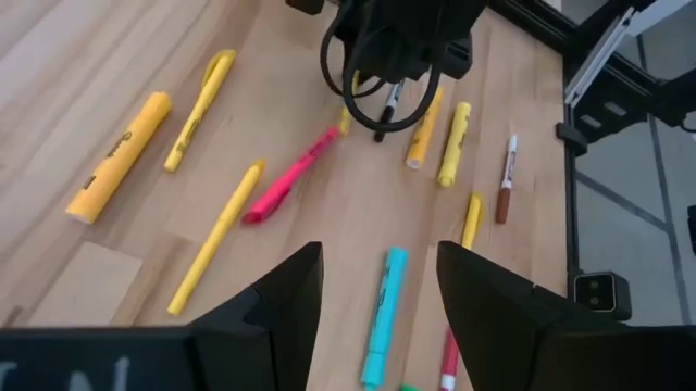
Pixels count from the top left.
Q1. Along the approach axis only, how far from the fingertips to the pink highlighter @ 264,206?
Options: 0.567 m | 1.000 m | 0.182 m | 0.321 m
A1. 0.182 m

Q2. left/right distance from the fingertips to the pink highlighter @ 264,206
Options: 0.084 m right | 0.084 m left
A2. 0.084 m left

